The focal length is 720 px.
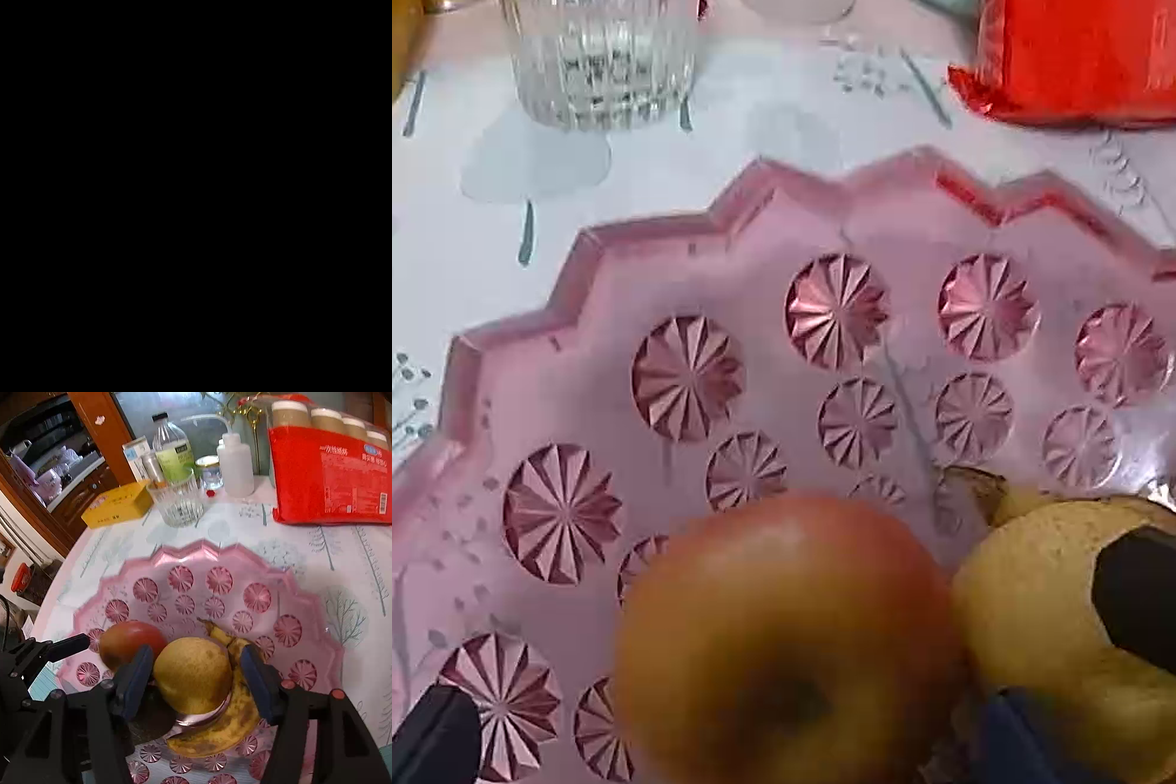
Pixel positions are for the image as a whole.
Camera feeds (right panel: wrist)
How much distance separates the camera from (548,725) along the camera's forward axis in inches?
5.06

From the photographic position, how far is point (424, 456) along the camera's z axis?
125 mm

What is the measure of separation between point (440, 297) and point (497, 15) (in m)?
0.203

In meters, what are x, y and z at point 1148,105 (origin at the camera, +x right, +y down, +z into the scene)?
(0.180, -0.147, 0.306)

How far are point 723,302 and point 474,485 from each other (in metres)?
0.072

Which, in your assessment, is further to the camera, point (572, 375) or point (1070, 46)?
point (1070, 46)

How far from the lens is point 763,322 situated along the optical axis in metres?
0.177

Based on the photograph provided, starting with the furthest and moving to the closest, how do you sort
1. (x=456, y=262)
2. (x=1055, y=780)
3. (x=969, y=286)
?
(x=456, y=262) → (x=969, y=286) → (x=1055, y=780)

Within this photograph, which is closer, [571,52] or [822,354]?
[822,354]

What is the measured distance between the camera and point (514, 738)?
121mm

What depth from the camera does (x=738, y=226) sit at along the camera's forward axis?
168 millimetres

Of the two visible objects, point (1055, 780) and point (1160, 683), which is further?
point (1160, 683)

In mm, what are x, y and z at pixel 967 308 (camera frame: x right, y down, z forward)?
(50, -24, 194)

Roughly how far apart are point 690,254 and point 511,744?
0.372ft

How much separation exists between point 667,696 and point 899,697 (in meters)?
0.041

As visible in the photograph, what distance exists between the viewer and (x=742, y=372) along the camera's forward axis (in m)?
0.176

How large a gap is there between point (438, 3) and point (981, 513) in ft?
1.221

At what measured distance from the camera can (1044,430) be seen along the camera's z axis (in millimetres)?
199

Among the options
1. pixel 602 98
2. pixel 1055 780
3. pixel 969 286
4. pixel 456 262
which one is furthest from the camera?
pixel 602 98

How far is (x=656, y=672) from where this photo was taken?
0.113m

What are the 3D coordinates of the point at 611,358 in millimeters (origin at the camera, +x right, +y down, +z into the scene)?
(-37, -8, 156)

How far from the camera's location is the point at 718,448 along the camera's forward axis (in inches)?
6.84

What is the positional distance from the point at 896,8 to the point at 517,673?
38.9 centimetres
